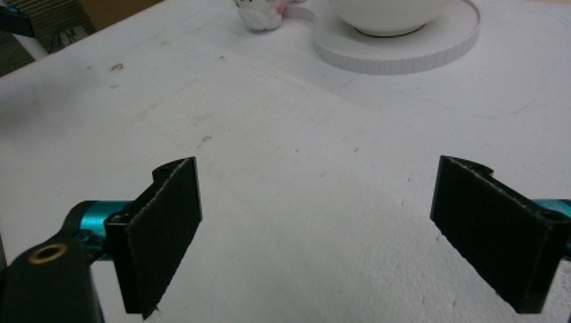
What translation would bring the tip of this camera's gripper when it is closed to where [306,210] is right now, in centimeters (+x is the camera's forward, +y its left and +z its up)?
(7.3, -0.5, -2.5)

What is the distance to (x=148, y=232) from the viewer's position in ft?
0.23

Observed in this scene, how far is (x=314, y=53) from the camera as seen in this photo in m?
0.32

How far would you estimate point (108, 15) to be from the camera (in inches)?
64.02

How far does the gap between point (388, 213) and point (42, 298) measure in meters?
0.16

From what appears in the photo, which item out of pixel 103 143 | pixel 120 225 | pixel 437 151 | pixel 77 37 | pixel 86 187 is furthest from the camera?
pixel 77 37

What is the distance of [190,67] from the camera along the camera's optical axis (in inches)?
13.75

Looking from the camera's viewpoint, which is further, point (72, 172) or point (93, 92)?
point (93, 92)

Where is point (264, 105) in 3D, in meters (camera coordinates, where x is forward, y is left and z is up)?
(0.269, 0.019, 0.051)

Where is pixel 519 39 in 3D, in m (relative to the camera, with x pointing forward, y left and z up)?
(0.265, -0.213, 0.111)

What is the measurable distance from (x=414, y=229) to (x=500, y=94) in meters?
0.14

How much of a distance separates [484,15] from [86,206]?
1.257 feet

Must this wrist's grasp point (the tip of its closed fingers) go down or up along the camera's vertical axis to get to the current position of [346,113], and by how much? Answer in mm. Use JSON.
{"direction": "up", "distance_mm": 46}

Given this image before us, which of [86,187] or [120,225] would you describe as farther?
[86,187]

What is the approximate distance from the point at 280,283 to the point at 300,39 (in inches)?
11.02

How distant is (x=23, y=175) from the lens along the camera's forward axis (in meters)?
0.27

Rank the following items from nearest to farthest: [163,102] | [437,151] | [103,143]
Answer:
[437,151] → [103,143] → [163,102]

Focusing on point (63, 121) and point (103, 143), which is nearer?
point (103, 143)

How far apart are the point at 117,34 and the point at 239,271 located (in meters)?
0.49

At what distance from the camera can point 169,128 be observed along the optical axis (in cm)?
27.3

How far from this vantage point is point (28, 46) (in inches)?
67.75

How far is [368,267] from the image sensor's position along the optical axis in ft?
0.51

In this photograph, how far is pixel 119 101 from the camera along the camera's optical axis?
1.076ft

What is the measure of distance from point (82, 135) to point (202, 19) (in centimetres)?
26.3

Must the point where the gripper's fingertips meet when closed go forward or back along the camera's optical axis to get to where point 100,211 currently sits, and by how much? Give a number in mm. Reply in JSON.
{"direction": "back", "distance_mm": 40}

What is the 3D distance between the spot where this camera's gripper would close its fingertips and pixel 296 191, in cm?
8.6

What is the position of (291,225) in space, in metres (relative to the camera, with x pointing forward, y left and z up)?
(0.180, -0.004, -0.040)
